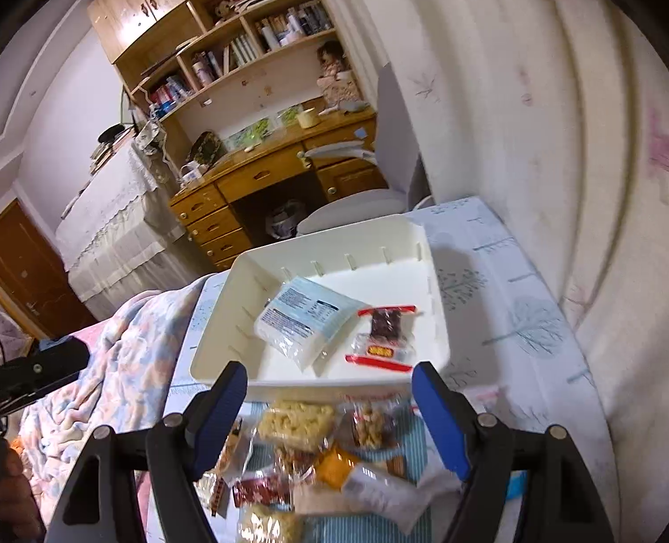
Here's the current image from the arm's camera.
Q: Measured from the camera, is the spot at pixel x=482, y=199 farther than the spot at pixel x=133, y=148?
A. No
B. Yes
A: A. No
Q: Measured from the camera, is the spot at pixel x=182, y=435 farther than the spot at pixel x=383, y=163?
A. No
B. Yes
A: A. No
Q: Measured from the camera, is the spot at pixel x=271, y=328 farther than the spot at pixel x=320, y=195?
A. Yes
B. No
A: B. No
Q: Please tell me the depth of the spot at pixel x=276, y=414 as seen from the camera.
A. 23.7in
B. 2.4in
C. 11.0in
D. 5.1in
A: C. 11.0in
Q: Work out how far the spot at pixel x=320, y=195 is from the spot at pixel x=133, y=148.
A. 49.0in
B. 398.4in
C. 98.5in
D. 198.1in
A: A. 49.0in
